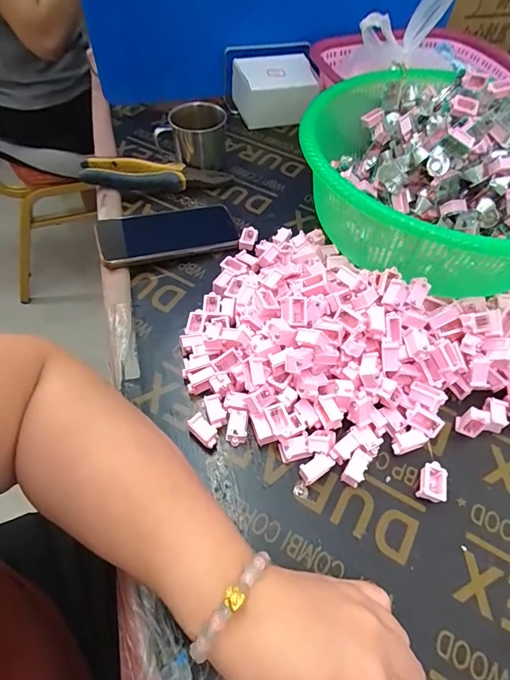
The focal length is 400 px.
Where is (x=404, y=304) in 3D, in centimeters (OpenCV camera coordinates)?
(13.9, -3.3, 37.3)

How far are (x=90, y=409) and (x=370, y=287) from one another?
0.270m

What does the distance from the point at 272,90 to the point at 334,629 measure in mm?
655

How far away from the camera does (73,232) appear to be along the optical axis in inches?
45.55

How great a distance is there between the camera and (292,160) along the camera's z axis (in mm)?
589

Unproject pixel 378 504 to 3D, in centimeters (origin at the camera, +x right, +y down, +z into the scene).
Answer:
(10.0, 13.4, 32.2)

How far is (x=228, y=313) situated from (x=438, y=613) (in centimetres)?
29.9

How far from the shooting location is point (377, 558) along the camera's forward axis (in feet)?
0.984

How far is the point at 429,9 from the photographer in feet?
1.923

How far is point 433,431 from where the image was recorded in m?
0.341

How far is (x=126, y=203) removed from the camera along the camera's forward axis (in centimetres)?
51.3

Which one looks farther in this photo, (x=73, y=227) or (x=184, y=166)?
(x=73, y=227)

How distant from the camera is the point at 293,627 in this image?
0.211 metres

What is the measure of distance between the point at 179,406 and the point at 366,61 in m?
0.586

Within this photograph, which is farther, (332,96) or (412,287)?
(332,96)

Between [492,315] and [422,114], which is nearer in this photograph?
[492,315]

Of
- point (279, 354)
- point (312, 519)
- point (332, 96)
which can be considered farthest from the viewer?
point (332, 96)

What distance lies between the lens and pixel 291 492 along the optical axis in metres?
0.327

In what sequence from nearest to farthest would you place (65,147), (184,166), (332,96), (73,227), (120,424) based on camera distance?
(120,424) → (332,96) → (184,166) → (65,147) → (73,227)

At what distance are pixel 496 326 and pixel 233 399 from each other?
0.249m

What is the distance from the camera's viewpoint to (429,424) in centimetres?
34.5

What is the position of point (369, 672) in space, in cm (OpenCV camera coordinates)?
(5.8, 16.8, 19.8)

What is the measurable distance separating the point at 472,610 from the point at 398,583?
0.171ft
